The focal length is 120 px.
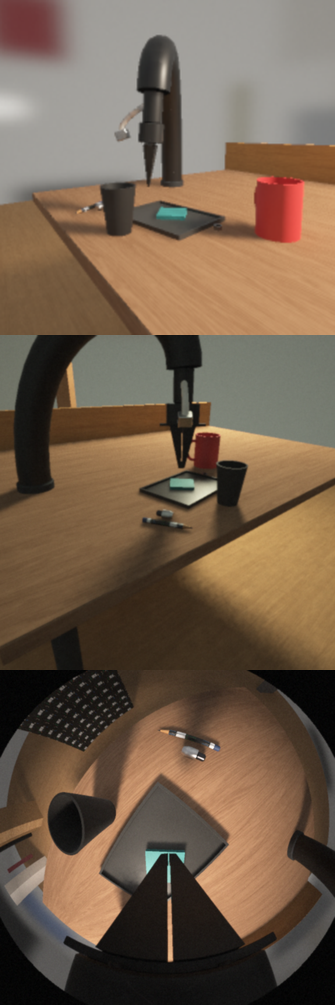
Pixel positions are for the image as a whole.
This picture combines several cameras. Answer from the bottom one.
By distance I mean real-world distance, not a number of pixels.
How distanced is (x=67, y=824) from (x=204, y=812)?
210mm

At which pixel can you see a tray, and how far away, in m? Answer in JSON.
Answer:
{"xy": [161, 832], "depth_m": 0.185}

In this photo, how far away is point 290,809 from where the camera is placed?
0.162m

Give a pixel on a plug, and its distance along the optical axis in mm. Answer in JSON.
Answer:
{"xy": [192, 753], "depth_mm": 131}

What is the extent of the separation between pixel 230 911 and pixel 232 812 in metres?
0.292

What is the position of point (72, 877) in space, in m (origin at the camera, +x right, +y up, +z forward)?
(-0.265, -0.111, 0.231)

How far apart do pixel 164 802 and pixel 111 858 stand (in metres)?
0.145

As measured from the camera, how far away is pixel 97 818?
113 millimetres

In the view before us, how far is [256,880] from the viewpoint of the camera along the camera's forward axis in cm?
22.4

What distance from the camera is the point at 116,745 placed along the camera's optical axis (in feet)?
0.458

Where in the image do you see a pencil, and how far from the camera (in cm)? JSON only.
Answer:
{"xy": [191, 738], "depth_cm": 13.1}

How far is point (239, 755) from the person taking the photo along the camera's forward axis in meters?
0.140

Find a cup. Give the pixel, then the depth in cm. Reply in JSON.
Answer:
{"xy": [70, 821], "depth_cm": 12.5}

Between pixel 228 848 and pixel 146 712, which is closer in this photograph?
pixel 228 848

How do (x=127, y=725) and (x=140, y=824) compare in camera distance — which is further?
(x=127, y=725)

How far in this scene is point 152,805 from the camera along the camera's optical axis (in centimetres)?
17.1

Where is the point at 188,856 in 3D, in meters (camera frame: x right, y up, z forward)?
(0.037, -0.033, 0.198)

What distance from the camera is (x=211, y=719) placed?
11.9cm

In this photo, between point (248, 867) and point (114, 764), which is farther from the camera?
point (248, 867)

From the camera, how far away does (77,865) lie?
0.711ft

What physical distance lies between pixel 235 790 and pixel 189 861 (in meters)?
0.151
